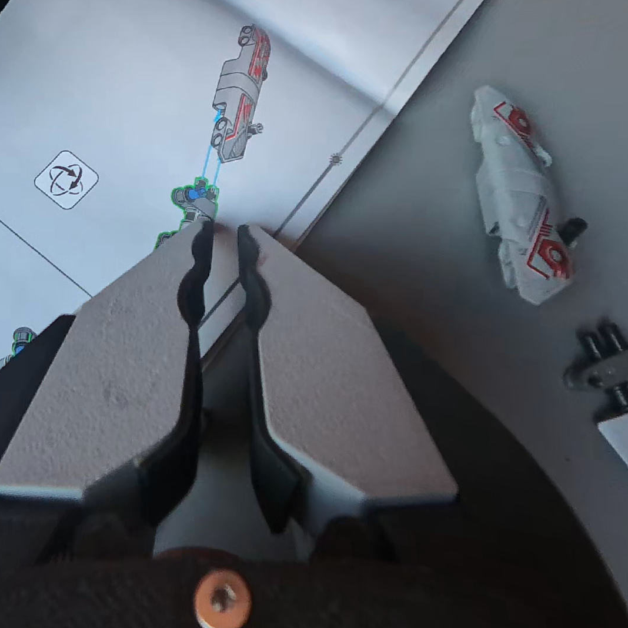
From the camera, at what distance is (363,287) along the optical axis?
16.0 cm

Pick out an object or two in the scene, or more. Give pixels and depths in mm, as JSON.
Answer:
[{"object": "open instruction booklet", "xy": [30, 86], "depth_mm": 134}, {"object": "grey table", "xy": [580, 13], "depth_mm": 198}]

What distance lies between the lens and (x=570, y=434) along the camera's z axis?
168 millimetres

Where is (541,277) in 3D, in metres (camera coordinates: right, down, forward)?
(0.060, -0.012, 0.145)

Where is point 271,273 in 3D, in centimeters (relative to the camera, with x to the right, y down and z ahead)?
(-1.1, -1.0, 10.7)

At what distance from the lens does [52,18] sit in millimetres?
134

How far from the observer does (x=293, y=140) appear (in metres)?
0.151

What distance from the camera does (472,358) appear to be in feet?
0.540

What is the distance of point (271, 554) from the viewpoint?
0.463 ft

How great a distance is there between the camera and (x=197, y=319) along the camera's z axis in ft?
0.356

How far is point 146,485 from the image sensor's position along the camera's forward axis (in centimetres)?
6.8
